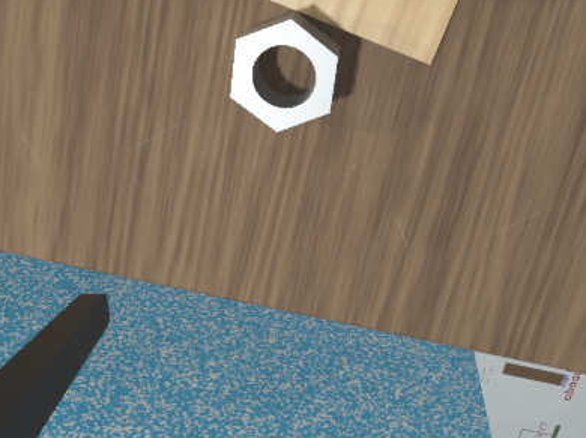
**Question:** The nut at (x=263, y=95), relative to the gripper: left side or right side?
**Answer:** left

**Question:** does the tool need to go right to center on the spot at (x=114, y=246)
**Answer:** No.

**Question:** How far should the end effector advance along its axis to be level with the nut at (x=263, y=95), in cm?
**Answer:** 18.1

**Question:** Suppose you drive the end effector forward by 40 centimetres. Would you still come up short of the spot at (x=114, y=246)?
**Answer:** No.

